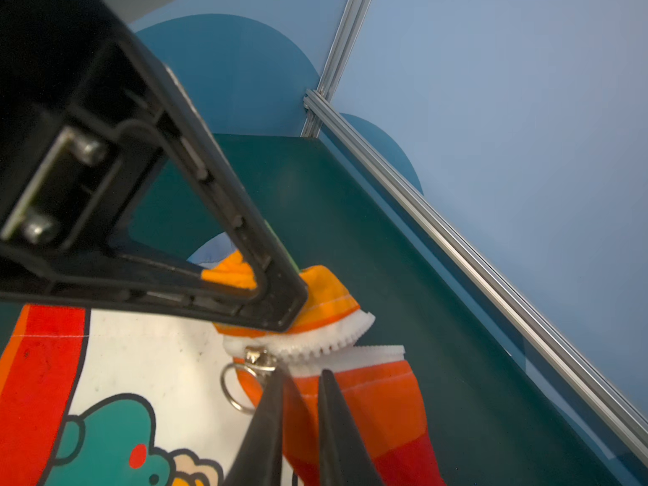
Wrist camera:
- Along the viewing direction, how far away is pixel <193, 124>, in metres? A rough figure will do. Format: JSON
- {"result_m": 0.06}
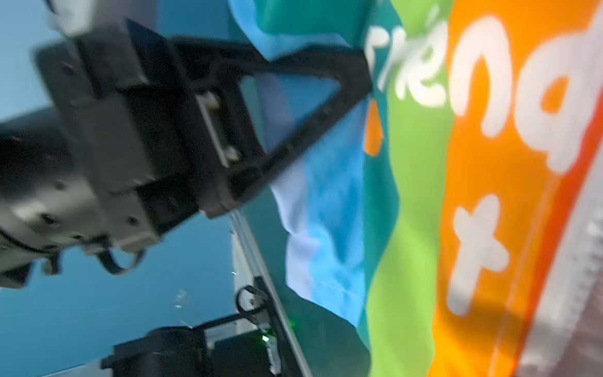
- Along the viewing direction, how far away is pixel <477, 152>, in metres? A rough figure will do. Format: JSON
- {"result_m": 0.08}
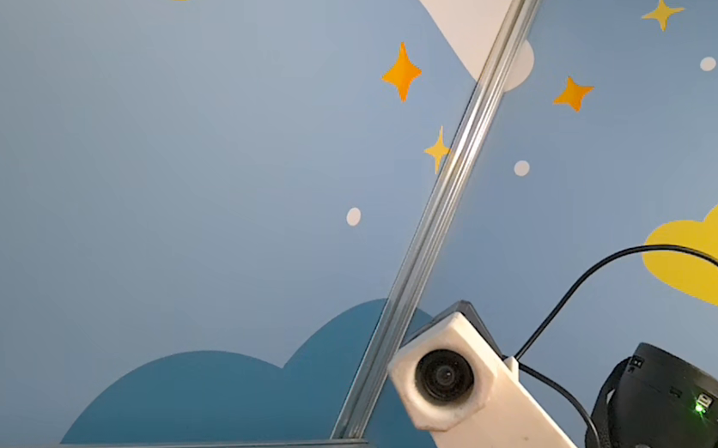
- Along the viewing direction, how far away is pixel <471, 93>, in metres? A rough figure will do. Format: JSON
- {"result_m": 0.91}
